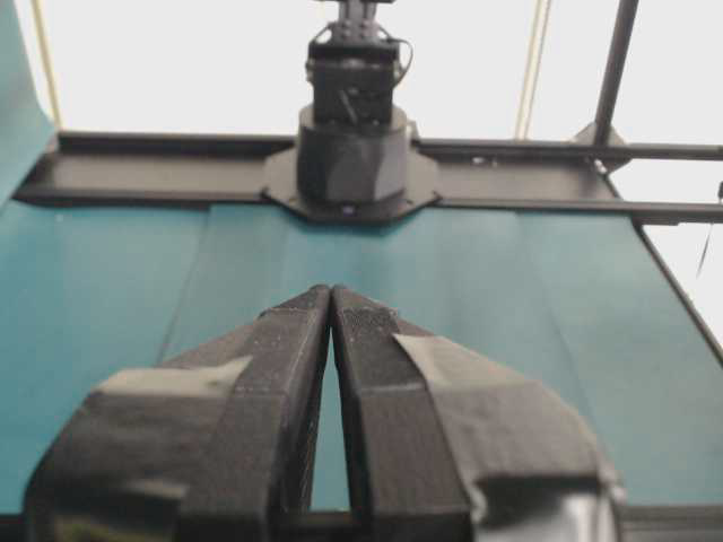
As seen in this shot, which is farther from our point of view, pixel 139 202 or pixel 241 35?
pixel 241 35

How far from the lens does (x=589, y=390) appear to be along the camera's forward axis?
0.474m

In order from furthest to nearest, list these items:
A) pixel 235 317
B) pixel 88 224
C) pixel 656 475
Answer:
pixel 88 224
pixel 235 317
pixel 656 475

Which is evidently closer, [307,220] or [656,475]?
[656,475]

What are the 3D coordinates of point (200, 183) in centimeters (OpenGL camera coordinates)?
(-15.3, 8.5, -73.7)

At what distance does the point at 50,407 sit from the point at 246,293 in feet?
0.566

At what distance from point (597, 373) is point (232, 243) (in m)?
0.324

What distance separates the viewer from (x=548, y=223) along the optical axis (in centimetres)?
68.1

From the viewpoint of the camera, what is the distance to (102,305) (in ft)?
1.805

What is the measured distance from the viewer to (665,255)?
0.628 metres

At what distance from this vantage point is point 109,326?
527mm

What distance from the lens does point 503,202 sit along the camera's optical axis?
0.707 m

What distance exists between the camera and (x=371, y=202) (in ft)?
2.264

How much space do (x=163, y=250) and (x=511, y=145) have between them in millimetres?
415

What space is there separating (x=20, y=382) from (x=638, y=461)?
0.392 m

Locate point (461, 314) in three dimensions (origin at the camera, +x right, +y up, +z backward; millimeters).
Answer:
(85, -37, -547)

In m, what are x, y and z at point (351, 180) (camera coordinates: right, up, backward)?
(0.002, 0.082, -0.679)

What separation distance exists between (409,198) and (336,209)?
75 millimetres

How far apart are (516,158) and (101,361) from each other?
0.521 meters

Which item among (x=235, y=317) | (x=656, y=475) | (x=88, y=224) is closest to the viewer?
(x=656, y=475)

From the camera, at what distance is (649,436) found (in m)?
0.437

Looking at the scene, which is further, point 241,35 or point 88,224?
point 241,35

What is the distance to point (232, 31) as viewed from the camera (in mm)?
970
